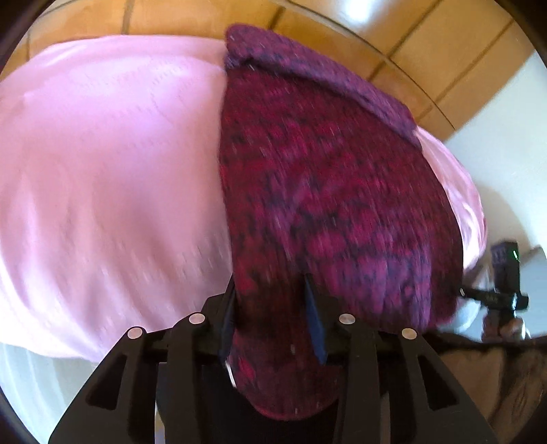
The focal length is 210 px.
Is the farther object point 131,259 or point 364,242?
point 364,242

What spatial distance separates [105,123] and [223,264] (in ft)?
0.54

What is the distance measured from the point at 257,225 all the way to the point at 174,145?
0.313ft

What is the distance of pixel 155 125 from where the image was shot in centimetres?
14.5

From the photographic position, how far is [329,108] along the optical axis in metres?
0.22

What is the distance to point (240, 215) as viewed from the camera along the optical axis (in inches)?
4.86

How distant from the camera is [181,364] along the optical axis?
0.161 feet

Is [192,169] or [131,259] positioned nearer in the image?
[131,259]

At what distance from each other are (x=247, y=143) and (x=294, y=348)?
0.14m

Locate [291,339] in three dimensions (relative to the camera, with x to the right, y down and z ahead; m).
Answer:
(0.010, 0.063, 0.105)

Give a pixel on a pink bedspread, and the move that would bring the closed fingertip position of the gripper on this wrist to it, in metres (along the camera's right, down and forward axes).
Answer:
[109, 178], offset (-0.114, -0.068, -0.019)

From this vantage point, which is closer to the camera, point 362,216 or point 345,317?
point 345,317

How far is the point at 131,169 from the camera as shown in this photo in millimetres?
121

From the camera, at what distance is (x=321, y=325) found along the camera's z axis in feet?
0.24

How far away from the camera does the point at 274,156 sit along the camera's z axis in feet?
0.49

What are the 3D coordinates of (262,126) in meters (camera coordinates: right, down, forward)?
(-0.009, -0.083, 0.162)

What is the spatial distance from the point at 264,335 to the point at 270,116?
17.3 centimetres

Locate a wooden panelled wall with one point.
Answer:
(376, 30)

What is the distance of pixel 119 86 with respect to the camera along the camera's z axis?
0.15m
